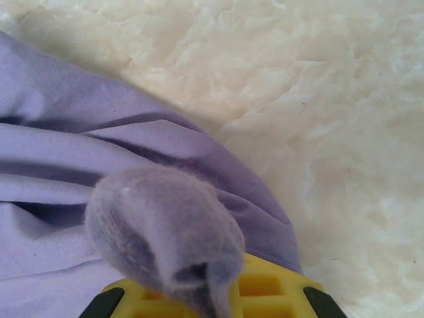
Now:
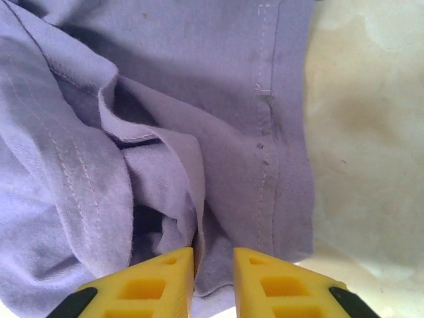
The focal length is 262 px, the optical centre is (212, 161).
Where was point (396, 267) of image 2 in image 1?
out of view
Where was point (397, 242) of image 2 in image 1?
out of view
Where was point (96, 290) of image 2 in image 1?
on the gripper
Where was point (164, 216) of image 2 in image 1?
moved
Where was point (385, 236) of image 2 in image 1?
out of view
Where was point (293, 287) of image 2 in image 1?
on the gripper
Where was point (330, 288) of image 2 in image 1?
on the gripper
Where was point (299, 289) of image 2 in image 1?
on the gripper
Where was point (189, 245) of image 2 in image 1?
on the gripper
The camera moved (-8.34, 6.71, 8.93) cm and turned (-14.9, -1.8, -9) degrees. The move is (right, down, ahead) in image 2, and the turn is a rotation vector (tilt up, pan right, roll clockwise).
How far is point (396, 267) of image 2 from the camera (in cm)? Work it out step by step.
Same point in image 1: out of view, so can't triangulate
Estimated depth ≈ 12.2 cm
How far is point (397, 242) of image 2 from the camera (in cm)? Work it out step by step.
Same point in image 1: out of view, so can't triangulate
Estimated depth ≈ 12.1 cm
